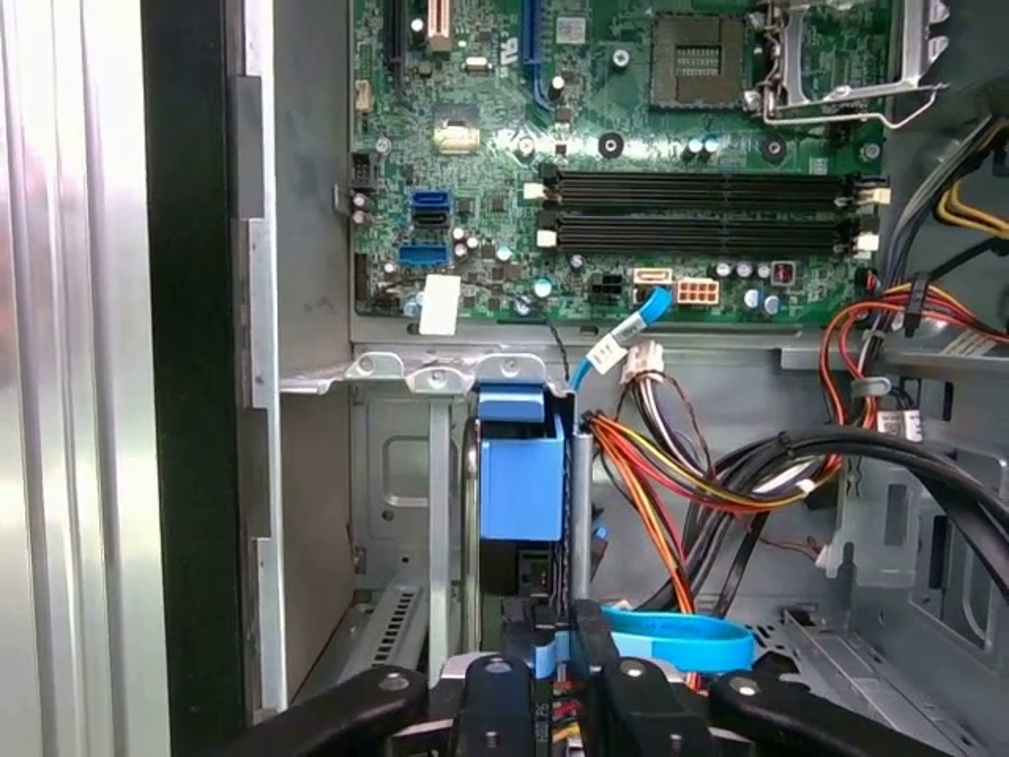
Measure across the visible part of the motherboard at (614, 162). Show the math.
True span ≈ 24.5 cm
Edges: (352, 162), (880, 162)
Span in the image = 880 − 352 = 528 px
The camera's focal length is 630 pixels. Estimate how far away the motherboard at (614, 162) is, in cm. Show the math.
Distance from the camera = focal length × true span ÷ span in the image = 630 × 24.5 ÷ 528 = 29.2 cm
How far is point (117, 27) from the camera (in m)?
0.305
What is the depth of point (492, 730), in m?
0.090
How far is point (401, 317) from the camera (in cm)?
30.2
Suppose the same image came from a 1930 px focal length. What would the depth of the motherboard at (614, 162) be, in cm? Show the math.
Distance from the camera = focal length × true span ÷ span in the image = 1930 × 24.5 ÷ 528 = 89.6 cm
